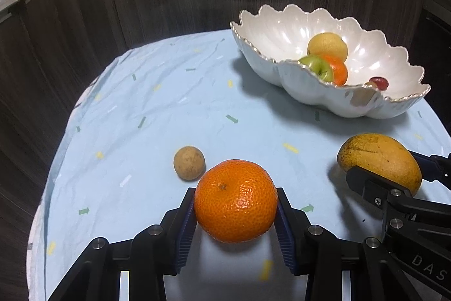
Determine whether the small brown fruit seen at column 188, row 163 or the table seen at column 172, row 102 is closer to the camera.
The small brown fruit
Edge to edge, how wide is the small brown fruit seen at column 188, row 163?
2.6 cm
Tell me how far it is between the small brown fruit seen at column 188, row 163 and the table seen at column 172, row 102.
10.3 cm
